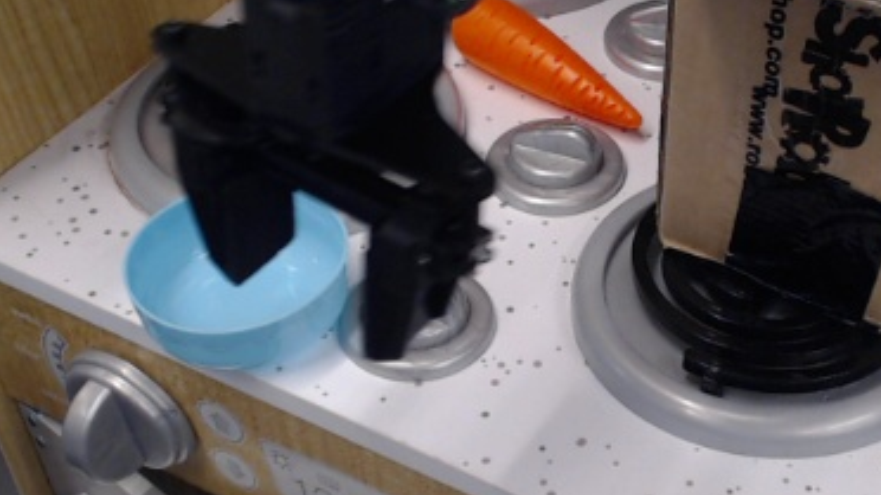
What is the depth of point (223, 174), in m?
0.376
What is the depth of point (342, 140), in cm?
34.1
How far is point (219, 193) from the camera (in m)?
0.378
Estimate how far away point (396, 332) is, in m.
0.368
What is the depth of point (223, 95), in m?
0.367
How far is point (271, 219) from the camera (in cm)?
40.5
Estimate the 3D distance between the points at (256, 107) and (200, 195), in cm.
4.3
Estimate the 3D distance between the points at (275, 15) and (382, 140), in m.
0.038
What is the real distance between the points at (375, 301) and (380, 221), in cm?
2.4
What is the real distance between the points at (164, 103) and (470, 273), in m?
0.099
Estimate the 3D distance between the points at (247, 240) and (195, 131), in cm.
4.4
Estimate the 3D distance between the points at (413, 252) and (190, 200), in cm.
7.6
